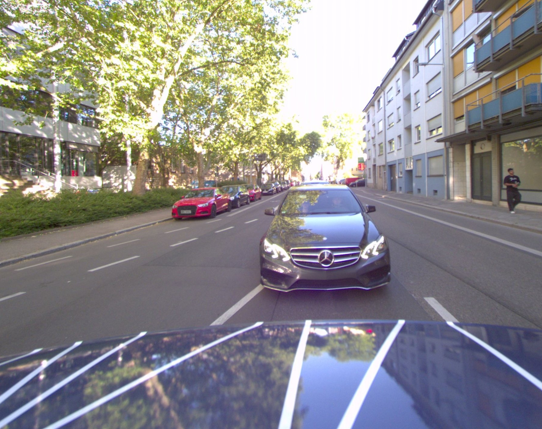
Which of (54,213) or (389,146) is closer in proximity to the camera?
(54,213)

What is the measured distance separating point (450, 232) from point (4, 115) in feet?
93.7

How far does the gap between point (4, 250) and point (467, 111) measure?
19.7 metres

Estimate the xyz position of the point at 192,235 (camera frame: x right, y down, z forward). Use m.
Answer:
(-2.52, 0.64, 9.80)

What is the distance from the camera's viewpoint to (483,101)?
388 inches

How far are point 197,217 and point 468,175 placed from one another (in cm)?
1415

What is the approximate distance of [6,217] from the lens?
993 centimetres

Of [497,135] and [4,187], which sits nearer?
[497,135]

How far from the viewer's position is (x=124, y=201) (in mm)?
14996

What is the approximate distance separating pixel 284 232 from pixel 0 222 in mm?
9588

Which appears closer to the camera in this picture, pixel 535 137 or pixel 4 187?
pixel 535 137

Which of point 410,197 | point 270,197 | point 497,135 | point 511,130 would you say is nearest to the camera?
point 511,130

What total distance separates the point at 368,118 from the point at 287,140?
561 inches

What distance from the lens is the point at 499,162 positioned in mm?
11212

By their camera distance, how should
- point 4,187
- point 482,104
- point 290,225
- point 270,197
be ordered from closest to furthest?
point 290,225, point 482,104, point 4,187, point 270,197

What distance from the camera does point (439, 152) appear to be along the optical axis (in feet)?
55.8

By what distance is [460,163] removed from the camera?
593 inches

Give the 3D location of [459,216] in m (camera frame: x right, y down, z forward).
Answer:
(8.20, 0.12, 10.92)

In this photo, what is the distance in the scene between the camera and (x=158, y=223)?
503 inches

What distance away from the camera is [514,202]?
30.8ft

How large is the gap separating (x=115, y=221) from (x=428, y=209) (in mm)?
15348

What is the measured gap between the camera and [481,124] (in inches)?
405

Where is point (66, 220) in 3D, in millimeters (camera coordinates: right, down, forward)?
(-7280, 121, 11303)
